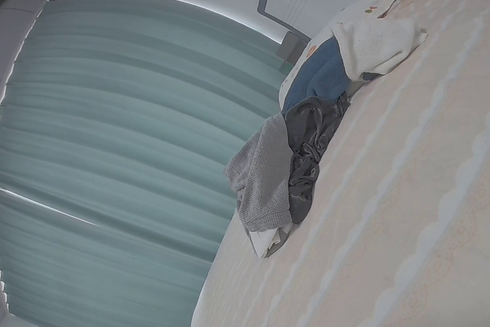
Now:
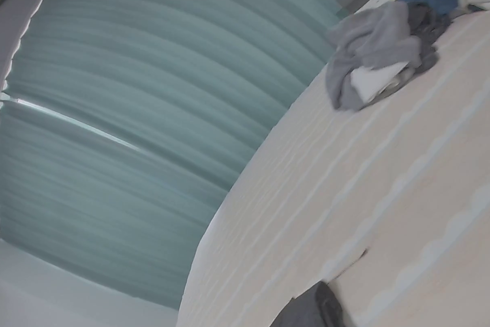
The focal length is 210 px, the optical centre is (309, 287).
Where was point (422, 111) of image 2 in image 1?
[282, 302]
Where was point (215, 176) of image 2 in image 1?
[199, 249]
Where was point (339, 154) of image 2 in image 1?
[247, 313]
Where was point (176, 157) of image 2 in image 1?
[161, 237]
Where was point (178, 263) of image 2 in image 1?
[179, 326]
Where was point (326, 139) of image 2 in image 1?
[247, 280]
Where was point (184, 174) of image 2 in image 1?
[170, 251]
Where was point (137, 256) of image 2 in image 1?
[141, 324]
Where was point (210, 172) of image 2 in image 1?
[194, 246]
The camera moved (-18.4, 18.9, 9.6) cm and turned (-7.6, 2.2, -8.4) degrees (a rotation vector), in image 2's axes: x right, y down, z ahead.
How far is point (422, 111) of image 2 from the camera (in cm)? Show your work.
Same point in image 1: (282, 302)
Lens distortion: too large to triangulate
Depth by eye ≈ 18.8 cm
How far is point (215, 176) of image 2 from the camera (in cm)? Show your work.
Same point in image 1: (199, 249)
Lens distortion: too large to triangulate
Depth by eye ≈ 138.9 cm
